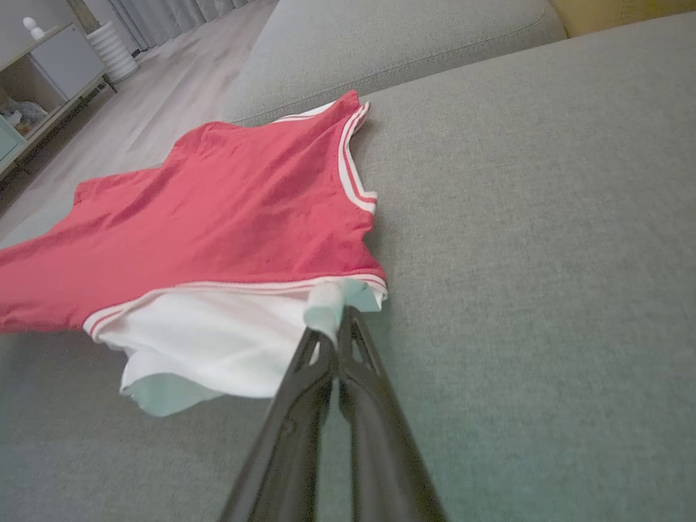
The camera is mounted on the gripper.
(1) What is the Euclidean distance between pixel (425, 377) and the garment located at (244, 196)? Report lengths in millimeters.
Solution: ~193 millimeters
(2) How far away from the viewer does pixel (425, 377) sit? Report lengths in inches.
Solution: Roughly 7 inches.
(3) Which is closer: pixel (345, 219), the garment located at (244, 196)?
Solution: Closer: pixel (345, 219)
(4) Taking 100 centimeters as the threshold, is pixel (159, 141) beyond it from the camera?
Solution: yes
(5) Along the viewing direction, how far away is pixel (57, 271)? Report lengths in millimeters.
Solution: Its depth is about 286 millimeters.
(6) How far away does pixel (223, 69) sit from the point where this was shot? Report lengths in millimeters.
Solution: Close to 2076 millimeters.
